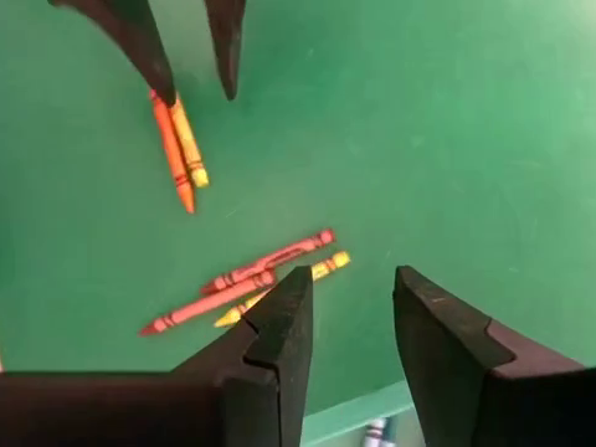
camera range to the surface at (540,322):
23.6 centimeters
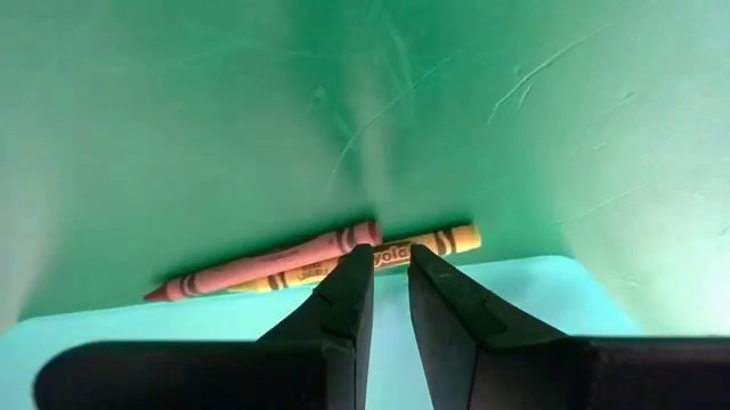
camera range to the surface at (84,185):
10.9 centimeters
